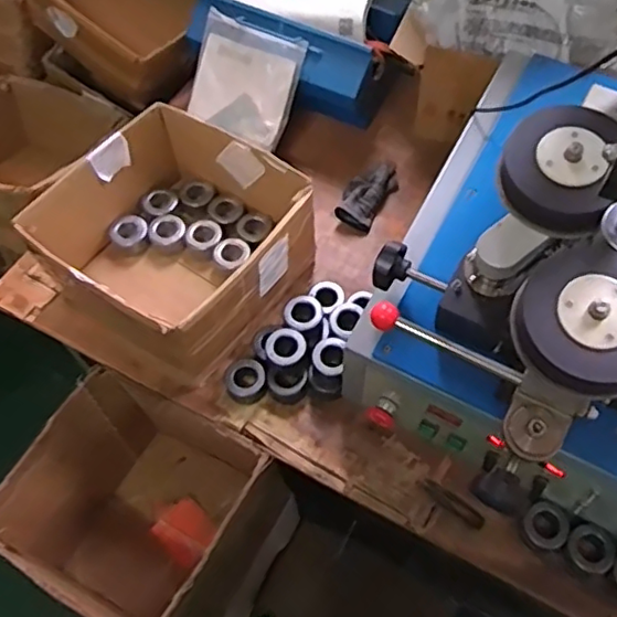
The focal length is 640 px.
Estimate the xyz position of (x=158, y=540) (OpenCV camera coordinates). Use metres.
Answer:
(-0.257, 0.399, 1.132)

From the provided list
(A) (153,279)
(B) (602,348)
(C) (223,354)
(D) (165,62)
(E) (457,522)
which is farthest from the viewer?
(D) (165,62)

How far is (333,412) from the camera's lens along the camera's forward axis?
962 mm

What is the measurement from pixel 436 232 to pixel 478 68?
0.402 meters

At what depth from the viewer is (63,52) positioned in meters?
1.362

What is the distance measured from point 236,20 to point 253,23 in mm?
33

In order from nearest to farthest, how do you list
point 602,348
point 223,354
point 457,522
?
point 602,348 → point 457,522 → point 223,354

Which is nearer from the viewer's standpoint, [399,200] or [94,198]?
[94,198]

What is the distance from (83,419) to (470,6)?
0.907 metres

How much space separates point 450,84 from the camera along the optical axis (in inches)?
44.30

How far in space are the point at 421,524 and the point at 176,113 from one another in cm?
74.0

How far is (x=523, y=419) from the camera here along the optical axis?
2.085ft

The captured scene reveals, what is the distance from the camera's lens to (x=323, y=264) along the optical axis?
3.596 ft

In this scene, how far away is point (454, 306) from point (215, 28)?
2.345 ft

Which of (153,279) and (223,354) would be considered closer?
(223,354)

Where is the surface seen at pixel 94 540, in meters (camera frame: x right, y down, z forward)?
(-0.376, 0.409, 1.170)

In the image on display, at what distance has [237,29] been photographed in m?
1.133

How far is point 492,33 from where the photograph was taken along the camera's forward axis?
3.430ft

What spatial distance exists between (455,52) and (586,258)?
0.640 m

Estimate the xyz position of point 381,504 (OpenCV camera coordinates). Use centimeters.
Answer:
(10.3, 27.5, 89.6)

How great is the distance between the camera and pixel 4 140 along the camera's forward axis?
1.425m

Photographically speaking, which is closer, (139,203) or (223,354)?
(223,354)

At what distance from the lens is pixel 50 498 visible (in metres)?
1.065
